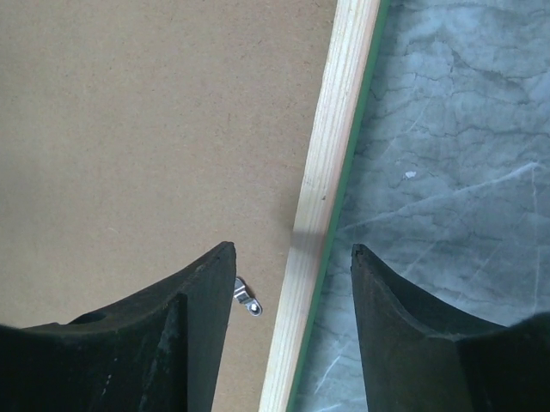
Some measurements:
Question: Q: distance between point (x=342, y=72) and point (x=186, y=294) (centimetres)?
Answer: Roughly 9.6cm.

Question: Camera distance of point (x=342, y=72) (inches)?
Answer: Roughly 5.4in.

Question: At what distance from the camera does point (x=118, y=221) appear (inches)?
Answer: Roughly 8.9in.

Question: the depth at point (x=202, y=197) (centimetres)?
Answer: Roughly 19.7cm.

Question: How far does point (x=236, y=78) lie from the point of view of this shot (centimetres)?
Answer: Roughly 17.0cm.

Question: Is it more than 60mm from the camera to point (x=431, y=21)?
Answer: Yes.

